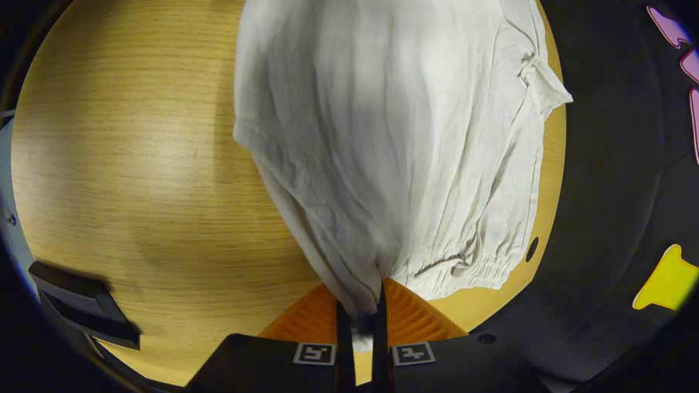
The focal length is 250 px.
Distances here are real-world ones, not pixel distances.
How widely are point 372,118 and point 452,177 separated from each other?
78mm

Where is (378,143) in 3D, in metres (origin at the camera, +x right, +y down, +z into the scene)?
(0.016, -0.033, 0.133)

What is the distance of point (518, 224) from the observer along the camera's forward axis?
226 mm

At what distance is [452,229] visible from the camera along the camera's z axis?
17.1 centimetres

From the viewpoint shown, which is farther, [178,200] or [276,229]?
[276,229]

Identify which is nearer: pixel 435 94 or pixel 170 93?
pixel 170 93

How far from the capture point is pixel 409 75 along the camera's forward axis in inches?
5.23

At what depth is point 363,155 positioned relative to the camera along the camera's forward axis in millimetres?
130

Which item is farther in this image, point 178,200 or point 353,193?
point 353,193

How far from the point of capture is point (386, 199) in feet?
0.453

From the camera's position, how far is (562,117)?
13.13 inches

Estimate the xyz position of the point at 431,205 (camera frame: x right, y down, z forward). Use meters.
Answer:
(0.054, 0.007, 0.157)

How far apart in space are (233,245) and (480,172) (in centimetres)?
18.2

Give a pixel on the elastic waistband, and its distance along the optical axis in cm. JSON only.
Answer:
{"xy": [473, 272], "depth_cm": 20.1}

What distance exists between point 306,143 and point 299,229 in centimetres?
4.8

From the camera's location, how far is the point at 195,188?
98mm

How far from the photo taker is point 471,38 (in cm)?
15.0

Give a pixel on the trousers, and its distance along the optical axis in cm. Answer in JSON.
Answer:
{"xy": [388, 103], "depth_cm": 13.1}

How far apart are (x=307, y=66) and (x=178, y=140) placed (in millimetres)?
76
